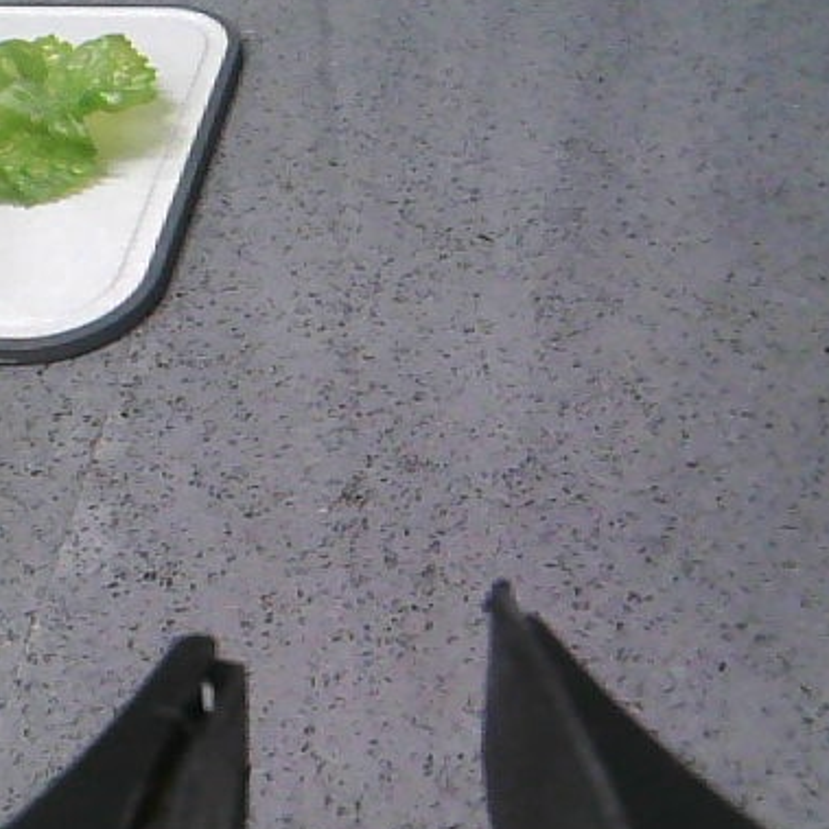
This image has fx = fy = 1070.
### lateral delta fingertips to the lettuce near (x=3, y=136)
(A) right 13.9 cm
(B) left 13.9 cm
B

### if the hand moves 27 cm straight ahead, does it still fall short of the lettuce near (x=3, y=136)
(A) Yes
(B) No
A

